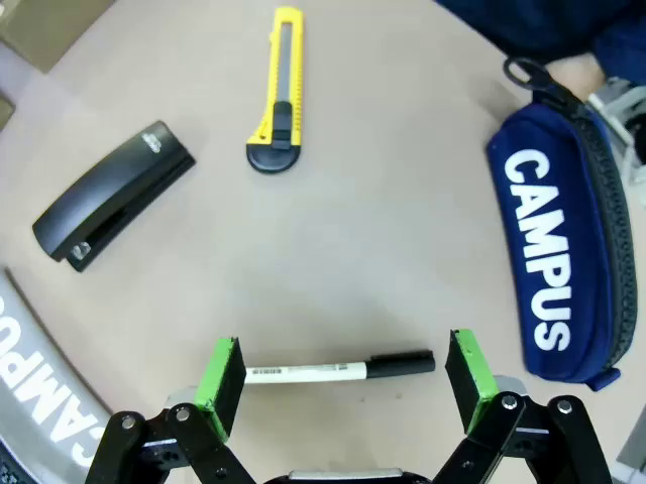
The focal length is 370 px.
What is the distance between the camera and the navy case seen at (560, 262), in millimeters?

231 millimeters.

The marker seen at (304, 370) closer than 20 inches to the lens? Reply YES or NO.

YES.

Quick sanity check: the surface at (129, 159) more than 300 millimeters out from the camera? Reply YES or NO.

NO.

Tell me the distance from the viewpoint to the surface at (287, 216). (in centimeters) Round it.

25 centimeters.

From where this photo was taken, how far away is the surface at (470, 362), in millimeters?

112 millimeters.

